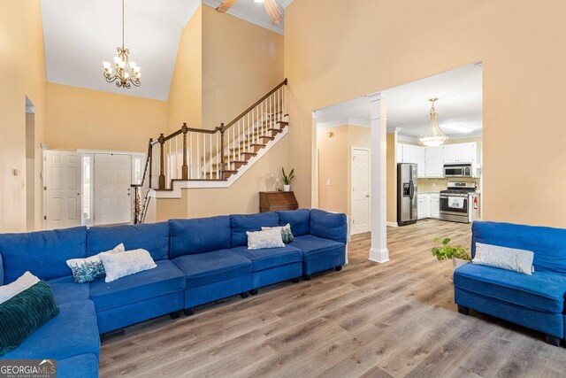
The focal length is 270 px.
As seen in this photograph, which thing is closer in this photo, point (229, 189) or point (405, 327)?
point (405, 327)

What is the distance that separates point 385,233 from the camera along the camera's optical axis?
4.64m

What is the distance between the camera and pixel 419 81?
3930 millimetres

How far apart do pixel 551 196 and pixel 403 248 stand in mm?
2828

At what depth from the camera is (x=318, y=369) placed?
6.57ft

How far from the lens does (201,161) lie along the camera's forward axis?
21.3 feet

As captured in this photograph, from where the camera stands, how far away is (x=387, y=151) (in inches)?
308

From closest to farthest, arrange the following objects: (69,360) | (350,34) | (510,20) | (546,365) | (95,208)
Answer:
(69,360) < (546,365) < (510,20) < (350,34) < (95,208)

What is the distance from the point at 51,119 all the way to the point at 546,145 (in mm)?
9770

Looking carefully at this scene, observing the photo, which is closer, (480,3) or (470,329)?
(470,329)

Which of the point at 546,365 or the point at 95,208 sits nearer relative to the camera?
the point at 546,365

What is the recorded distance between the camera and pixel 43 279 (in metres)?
2.46

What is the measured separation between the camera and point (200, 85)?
21.3 feet

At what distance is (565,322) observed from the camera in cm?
222

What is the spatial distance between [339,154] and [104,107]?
670 centimetres

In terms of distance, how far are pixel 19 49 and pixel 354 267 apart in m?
6.04

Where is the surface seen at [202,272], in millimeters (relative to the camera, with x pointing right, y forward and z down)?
(-843, 2830, 866)

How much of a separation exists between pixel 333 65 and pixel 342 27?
64cm

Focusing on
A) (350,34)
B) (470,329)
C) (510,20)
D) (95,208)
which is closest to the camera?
(470,329)

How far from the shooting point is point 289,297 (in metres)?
3.23

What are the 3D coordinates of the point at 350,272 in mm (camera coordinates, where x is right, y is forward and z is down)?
(1014, 4070, 1246)

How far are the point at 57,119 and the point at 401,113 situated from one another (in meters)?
8.51

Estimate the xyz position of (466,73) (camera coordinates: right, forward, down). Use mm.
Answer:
(2458, 3637, -1552)
